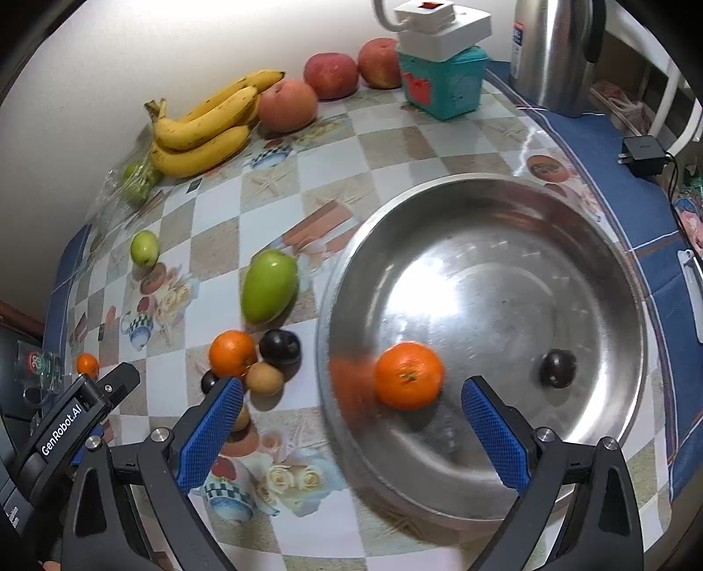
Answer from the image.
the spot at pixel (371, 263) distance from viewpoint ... 7 inches
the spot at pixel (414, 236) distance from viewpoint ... 7 inches
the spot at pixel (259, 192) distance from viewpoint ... 10 inches
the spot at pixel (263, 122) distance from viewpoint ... 10 inches
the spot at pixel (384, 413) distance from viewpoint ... 6 inches
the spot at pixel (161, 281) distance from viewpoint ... 10 inches
